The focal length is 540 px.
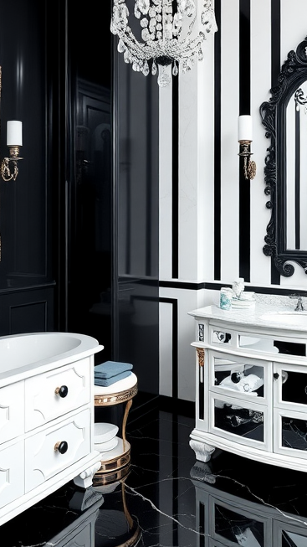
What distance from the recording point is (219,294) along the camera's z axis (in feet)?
12.2

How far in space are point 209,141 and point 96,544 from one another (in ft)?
8.21

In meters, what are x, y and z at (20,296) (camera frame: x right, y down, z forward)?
(-0.82, 0.14, 3.35)

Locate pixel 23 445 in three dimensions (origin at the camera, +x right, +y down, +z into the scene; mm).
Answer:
(-533, 697, 2268)

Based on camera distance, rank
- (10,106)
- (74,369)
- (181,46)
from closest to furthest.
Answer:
1. (181,46)
2. (74,369)
3. (10,106)

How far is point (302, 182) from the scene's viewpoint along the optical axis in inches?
129

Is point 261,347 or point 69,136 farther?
point 69,136

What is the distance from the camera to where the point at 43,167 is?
11.5ft

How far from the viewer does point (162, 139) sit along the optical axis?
12.7 feet

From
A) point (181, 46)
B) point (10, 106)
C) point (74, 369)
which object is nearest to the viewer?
point (181, 46)

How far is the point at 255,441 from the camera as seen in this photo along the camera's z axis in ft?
9.39

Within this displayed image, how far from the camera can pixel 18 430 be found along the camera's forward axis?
224cm

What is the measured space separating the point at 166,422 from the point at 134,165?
5.69 ft

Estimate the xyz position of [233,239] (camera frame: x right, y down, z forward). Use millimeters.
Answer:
(536, -226, 3616)

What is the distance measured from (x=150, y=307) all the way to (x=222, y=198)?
911 mm

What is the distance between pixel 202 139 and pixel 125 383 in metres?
1.74

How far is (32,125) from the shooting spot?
11.2 ft

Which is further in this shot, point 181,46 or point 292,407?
point 292,407

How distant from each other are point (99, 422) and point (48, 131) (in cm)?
188

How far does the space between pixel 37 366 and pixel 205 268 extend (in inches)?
69.1

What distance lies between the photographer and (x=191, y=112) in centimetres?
367

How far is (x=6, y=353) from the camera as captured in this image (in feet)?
9.21

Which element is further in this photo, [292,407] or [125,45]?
[292,407]
